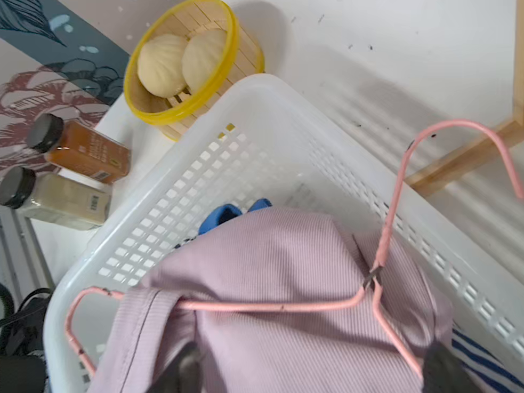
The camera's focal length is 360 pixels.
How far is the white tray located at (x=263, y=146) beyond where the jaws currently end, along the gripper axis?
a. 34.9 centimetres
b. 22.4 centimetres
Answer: b. 22.4 centimetres
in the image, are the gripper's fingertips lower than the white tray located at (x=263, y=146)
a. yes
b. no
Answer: a. yes
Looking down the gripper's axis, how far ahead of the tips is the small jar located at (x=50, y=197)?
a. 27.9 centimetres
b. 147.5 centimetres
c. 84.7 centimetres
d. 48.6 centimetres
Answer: a. 27.9 centimetres
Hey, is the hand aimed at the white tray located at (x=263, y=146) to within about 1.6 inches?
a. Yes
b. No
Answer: b. No
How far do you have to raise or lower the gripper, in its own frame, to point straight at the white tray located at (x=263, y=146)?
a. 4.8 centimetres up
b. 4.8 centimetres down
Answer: b. 4.8 centimetres down
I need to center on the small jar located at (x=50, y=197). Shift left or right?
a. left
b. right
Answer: a. left
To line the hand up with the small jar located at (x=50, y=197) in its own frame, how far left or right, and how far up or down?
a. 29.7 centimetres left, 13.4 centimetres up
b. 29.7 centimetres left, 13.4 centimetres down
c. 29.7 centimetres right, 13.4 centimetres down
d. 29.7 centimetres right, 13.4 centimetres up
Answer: b. 29.7 centimetres left, 13.4 centimetres down
